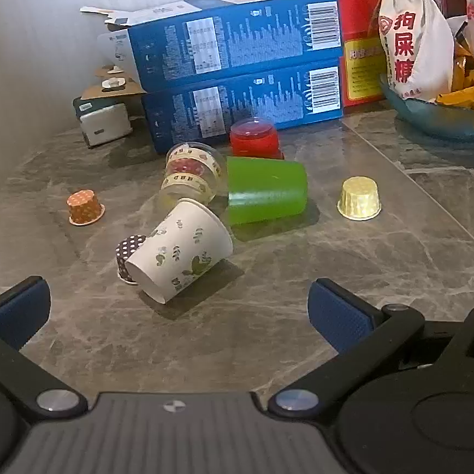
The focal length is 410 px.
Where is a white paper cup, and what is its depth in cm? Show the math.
Location: (191, 240)
Endpoints: (155, 229), (201, 275)
Size in pixels = √((201 - 155)² + (275 - 229)²) = 65 px
Physical size ≈ 6.0 cm
Depth = focal length · physical size / size in pixels = 410 · 6.0 / 65 = 37.8 cm
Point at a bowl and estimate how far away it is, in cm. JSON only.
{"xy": [458, 124], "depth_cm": 43.7}
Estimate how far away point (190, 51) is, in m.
0.57
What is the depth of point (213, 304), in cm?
36.2
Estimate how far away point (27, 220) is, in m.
0.57
